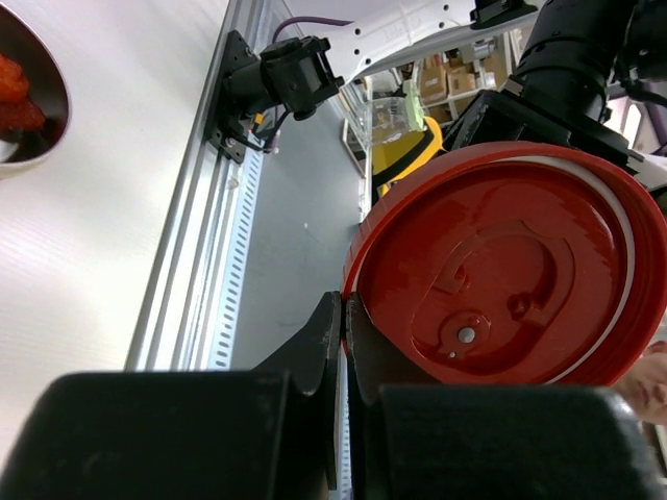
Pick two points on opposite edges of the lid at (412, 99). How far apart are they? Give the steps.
Actual span ≈ 12.9 cm
Edges: (411, 79), (416, 131)
Span in the image = √((416 − 411)² + (131 − 79)²) = 52 px
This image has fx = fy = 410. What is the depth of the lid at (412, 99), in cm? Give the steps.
Depth = focal length × actual span ÷ span in the image = 410 × 12.9 ÷ 52 = 101.7 cm
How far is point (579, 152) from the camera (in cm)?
12.4
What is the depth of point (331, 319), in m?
0.115
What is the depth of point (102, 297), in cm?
34.7
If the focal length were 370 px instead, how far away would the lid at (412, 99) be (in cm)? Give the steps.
Depth = focal length × actual span ÷ span in the image = 370 × 12.9 ÷ 52 = 91.8 cm
